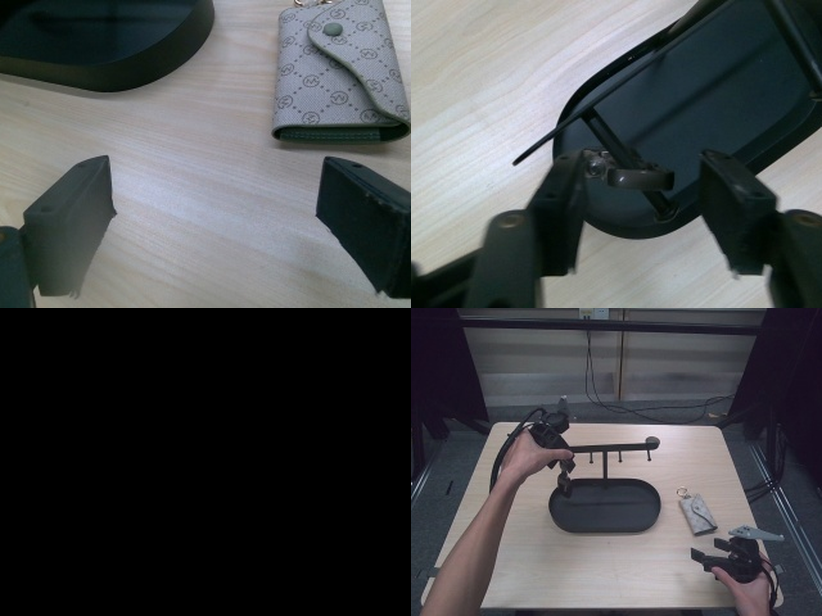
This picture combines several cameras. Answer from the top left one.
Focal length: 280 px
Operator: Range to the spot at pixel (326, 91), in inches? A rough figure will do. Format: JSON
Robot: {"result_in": 6}
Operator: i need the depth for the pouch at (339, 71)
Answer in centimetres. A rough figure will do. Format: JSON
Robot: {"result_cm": 16}
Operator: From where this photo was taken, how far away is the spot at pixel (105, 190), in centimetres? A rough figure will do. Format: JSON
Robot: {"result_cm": 9}
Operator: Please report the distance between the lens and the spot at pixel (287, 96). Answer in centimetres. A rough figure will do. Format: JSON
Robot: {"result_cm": 16}
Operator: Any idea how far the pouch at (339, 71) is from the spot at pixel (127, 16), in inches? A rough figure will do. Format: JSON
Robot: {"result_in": 8}
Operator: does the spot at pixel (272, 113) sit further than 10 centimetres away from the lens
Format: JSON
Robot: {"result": true}
